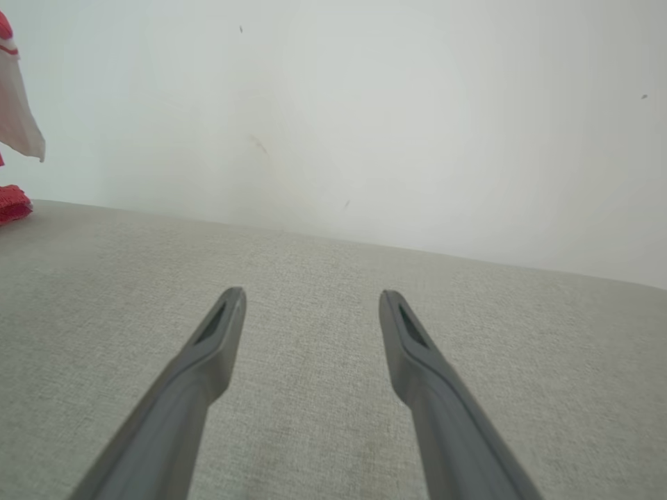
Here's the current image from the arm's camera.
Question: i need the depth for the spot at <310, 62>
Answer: Somewhere near 524 millimeters.

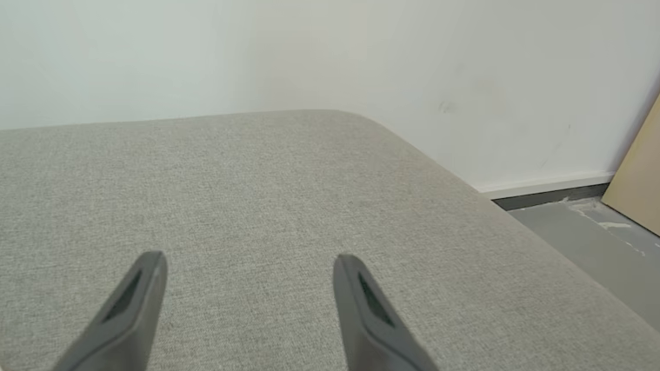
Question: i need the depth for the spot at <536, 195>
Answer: Somewhere near 1005 millimeters.

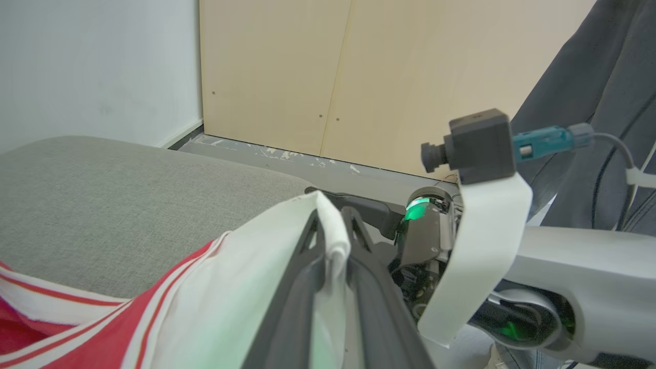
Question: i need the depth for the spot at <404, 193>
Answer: Somewhere near 1172 millimeters.

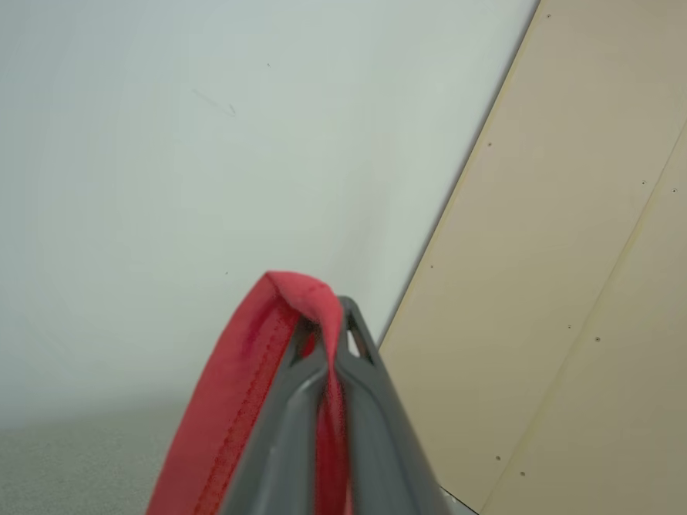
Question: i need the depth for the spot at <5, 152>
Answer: Somewhere near 454 millimeters.

